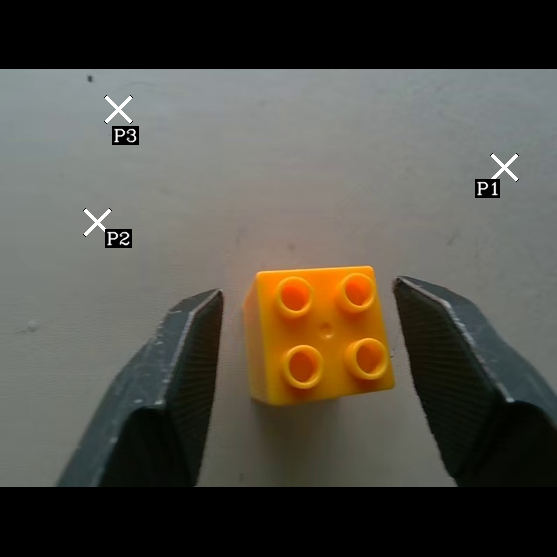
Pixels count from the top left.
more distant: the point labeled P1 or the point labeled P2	the point labeled P1
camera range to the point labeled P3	5.2 in
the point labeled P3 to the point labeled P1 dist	7.0 in
